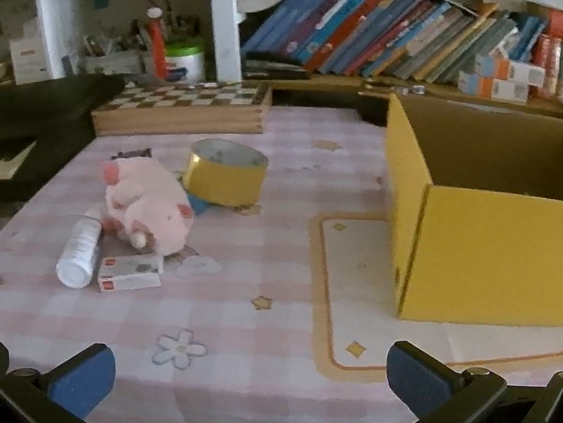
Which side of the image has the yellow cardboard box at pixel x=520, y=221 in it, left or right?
right
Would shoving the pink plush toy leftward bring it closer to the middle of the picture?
no
